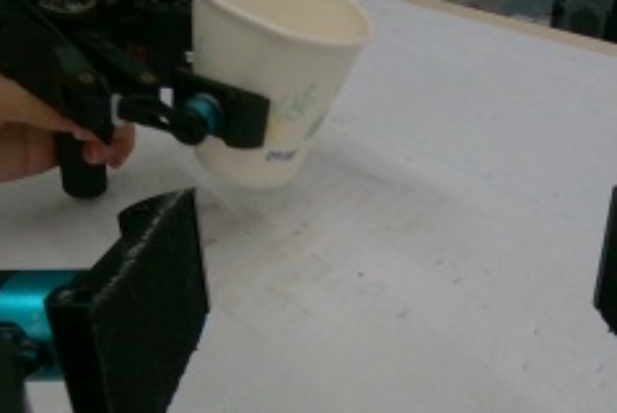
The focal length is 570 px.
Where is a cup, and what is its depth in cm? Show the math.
Pixel: (276, 66)
Edge pixels: (195, 71), (348, 71)
Apparent span = 348 - 195 = 153 px
Actual span ≈ 6.4 cm
Depth = focal length × actual span / apparent span = 570 × 6.4 / 153 = 23.8 cm
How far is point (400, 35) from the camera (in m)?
0.486
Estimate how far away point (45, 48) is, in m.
0.214
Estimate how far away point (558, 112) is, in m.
0.371
